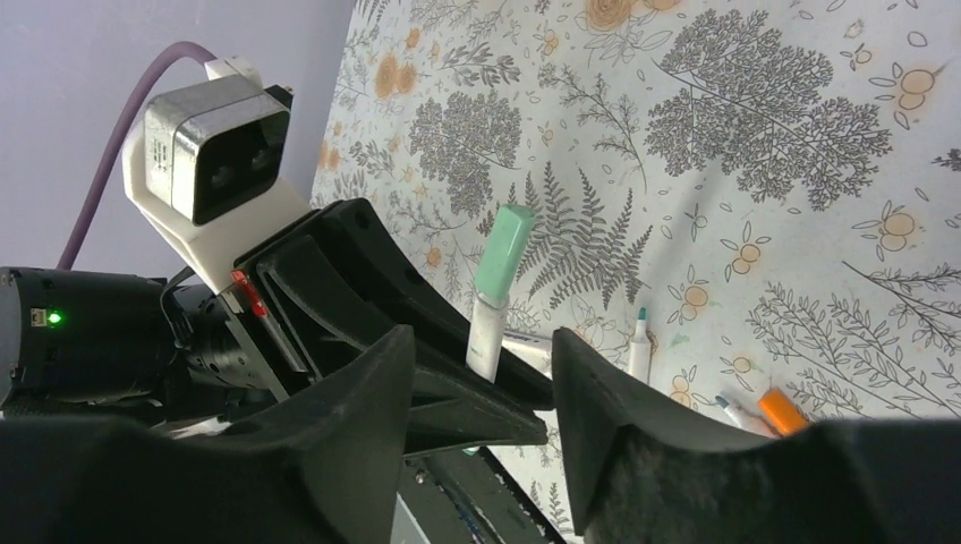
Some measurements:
<question>For the orange cap at (779,410) to be kept by the crop, which half of the frame should be trimmed off, right or left?</question>
<answer>Left</answer>
<question>A person stands opposite the camera, facing it. Is 'reach left from the orange cap at (779,410)' the right advice for getting the green cap at (511,229)?</question>
<answer>No</answer>
<question>If someone viewed this photo upside down, would the green cap at (511,229) look lower than the orange cap at (779,410) to them?</question>
<answer>Yes</answer>
<question>If you ran a tape measure from the lens to each object, which of the orange cap at (779,410) or the green cap at (511,229) would give the larger reading?</question>
<answer>The orange cap</answer>
<question>Pulled directly away from the camera, would the green cap at (511,229) lead the way ahead of the orange cap at (779,410)?</question>
<answer>No</answer>
